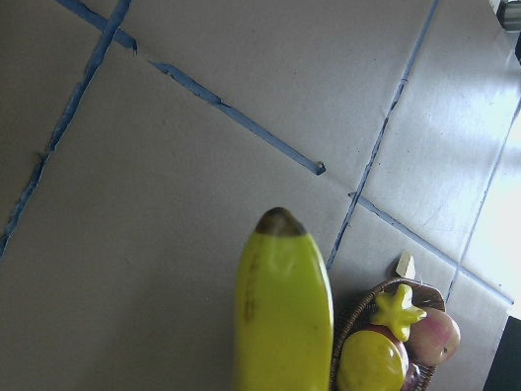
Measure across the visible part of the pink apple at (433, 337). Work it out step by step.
Physical size ≈ 8.6 cm
Edges: (416, 362), (449, 316)
Apparent size = √((449 - 416)² + (362 - 316)²) = 57 px
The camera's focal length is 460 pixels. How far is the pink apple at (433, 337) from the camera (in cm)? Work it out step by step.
Distance from the camera = focal length × physical size / apparent size = 460 × 8.6 / 57 = 69.4 cm
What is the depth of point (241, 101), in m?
0.449
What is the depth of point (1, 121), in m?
0.315
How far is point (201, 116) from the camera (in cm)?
42.2
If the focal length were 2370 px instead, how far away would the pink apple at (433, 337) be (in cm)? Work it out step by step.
Distance from the camera = focal length × physical size / apparent size = 2370 × 8.6 / 57 = 357.6 cm
